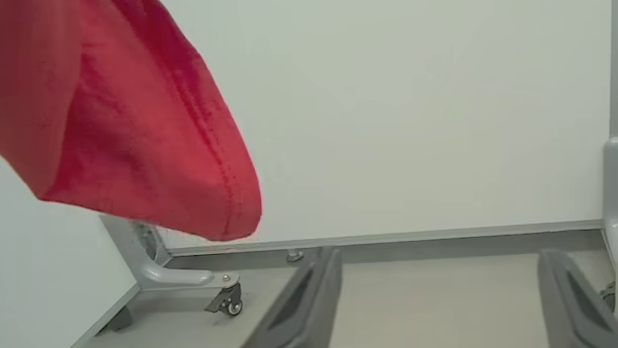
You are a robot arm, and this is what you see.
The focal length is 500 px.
The estimated distance from the surface at (422, 126) to the surface at (611, 55) is 335 mm.
The estimated distance from the surface at (81, 333) to the surface at (259, 57) is 582 mm.
The estimated distance from the surface at (110, 342) to the surface at (426, 125) is 779 mm.
Weighing the surface at (472, 77) against the surface at (110, 342) for camera distance, the nearer is the surface at (472, 77).
In this image, the depth of the surface at (426, 125) is roughly 883 mm.
Out of the surface at (611, 55) and the surface at (81, 333), closest to the camera is the surface at (611, 55).
The estimated depth of the surface at (422, 126) from the camera is 886 mm.
Seen from the camera, the surface at (259, 57) lies at a depth of 940 mm.
